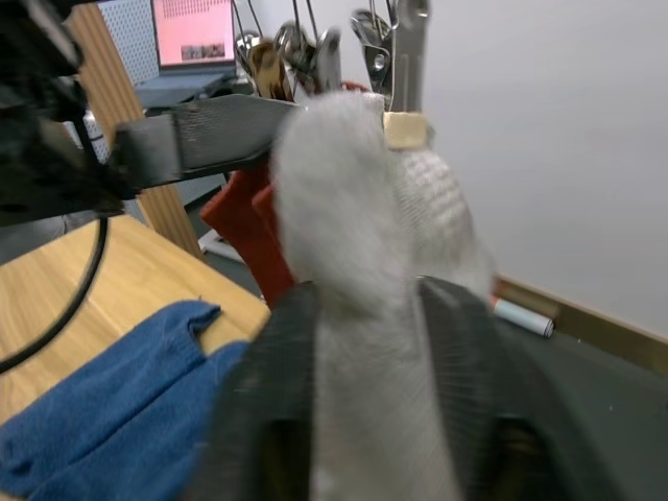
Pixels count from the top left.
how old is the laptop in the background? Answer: can't tell from the photo
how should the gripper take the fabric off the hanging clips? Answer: hold it gently and open the clip first
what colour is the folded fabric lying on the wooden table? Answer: blue
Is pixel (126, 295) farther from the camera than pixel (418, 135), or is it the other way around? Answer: Pixel (126, 295)
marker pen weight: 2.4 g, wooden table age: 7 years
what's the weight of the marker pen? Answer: 2.4 g
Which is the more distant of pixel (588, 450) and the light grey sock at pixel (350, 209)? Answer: The light grey sock at pixel (350, 209)
